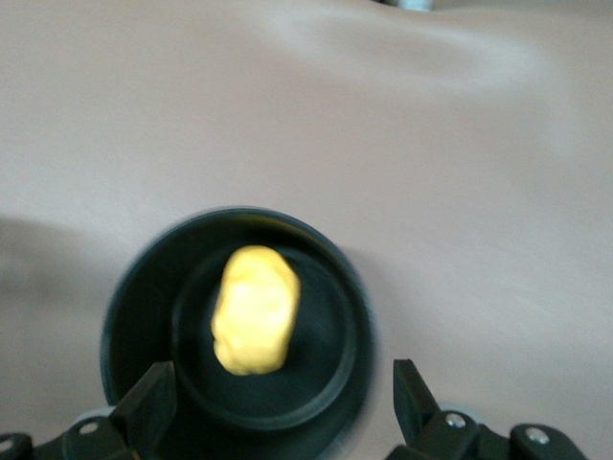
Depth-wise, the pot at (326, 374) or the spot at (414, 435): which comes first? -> The spot at (414, 435).
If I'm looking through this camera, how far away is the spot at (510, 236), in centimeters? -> 30.3 centimeters.
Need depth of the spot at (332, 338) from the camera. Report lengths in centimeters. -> 28.9 centimeters.
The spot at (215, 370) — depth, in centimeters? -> 29.2 centimeters.
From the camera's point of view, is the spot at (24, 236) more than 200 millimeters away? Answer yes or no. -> Yes.
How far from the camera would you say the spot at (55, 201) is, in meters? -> 0.329 meters.
